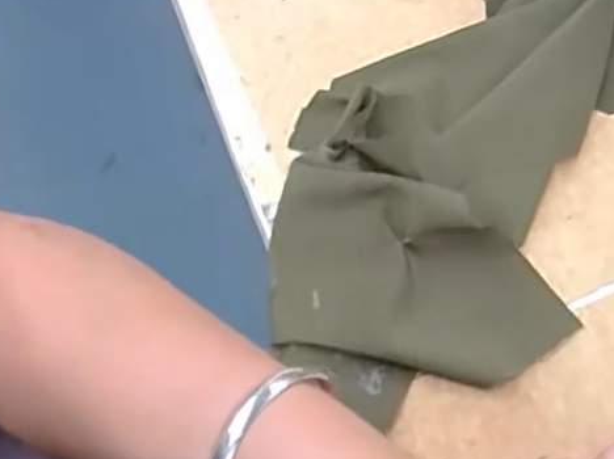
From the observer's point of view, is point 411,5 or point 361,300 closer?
point 361,300

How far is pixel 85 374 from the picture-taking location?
28.4cm

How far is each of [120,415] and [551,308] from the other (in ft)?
1.10

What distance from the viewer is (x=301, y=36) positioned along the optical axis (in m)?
0.61

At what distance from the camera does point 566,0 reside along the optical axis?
1.846ft

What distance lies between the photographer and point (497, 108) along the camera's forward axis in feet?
1.84

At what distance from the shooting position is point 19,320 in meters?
0.29

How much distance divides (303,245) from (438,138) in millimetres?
115

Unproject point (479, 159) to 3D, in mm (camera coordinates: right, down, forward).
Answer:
(116, -47, 559)

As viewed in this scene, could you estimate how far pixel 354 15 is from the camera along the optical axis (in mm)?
613

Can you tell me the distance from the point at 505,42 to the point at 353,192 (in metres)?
0.15

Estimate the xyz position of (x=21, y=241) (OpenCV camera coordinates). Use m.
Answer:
(-0.098, 0.003, 0.315)

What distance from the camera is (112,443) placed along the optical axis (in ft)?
0.90

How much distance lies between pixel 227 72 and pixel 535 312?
10.61 inches

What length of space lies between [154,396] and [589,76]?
40.1cm

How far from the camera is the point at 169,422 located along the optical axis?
0.28 meters

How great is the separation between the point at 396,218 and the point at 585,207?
131mm

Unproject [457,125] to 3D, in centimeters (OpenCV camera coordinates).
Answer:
(10.2, -7.0, 56.2)

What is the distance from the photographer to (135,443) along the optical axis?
0.27 meters
